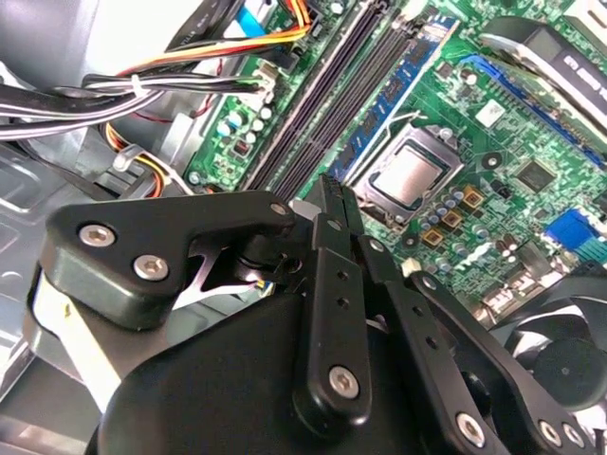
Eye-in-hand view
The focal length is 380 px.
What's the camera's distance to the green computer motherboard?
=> about 23.6 cm
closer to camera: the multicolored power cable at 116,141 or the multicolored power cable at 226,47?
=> the multicolored power cable at 226,47
